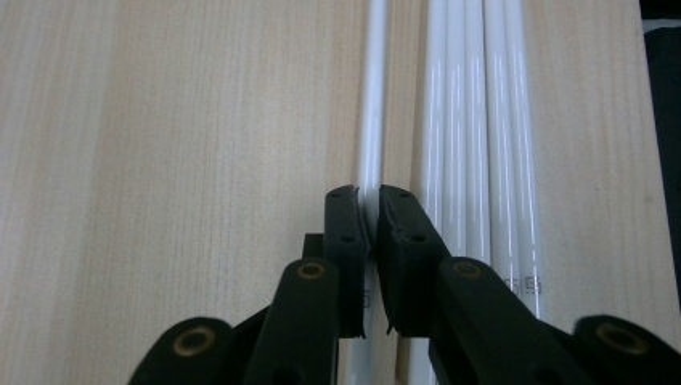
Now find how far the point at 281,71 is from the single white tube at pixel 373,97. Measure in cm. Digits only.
3.4
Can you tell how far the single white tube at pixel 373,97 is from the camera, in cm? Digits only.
12.2
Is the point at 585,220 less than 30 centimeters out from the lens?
Yes
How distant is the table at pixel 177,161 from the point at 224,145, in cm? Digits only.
1.7
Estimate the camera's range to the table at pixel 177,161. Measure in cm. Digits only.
12.0
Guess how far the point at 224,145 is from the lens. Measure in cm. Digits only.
12.1
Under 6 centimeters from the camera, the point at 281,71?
No
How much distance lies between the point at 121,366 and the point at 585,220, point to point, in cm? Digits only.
15.6
